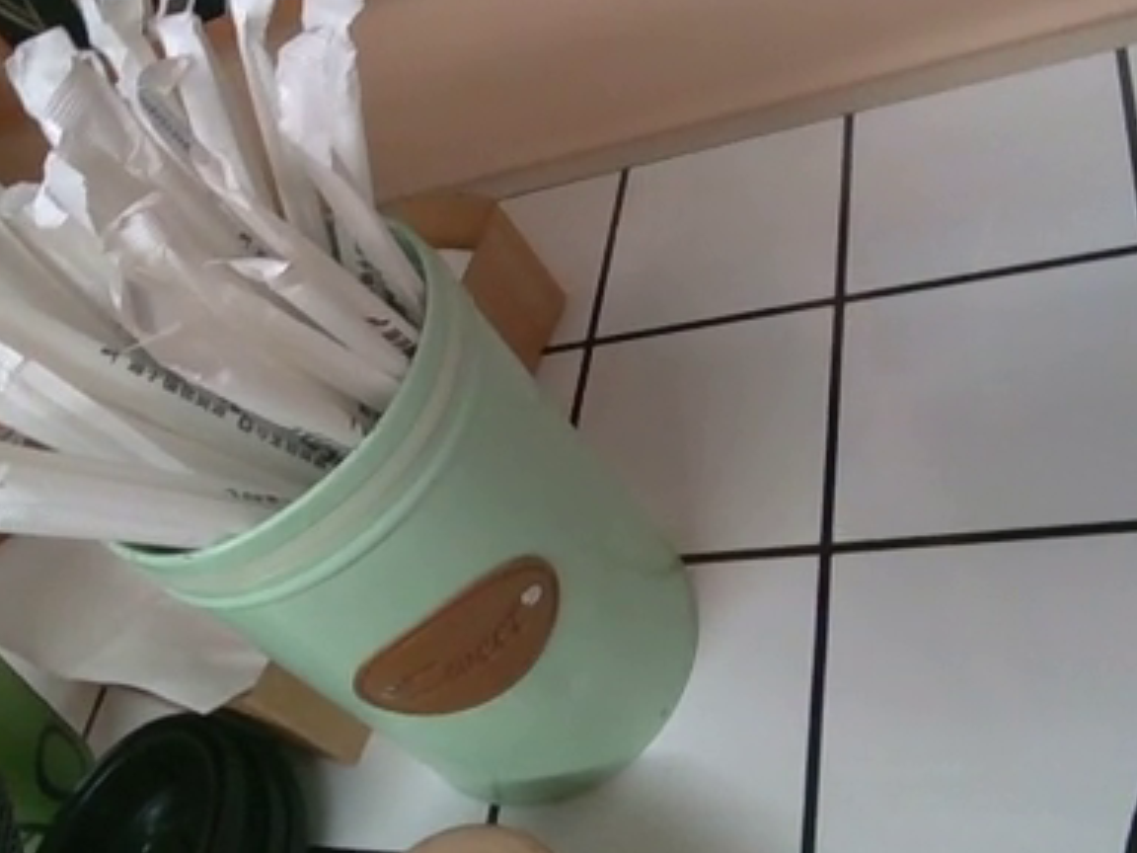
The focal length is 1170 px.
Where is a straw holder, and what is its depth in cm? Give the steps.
Location: (457, 567)
Endpoints: (337, 704), (566, 424)
Span in the image = √((566 − 337)² + (704 − 424)²) = 362 px
Actual span ≈ 9.3 cm
Depth = focal length × actual span ÷ span in the image = 1170 × 9.3 ÷ 362 = 30.1 cm
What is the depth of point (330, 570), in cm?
25.8
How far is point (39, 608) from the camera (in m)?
0.448
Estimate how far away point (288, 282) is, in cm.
20.9
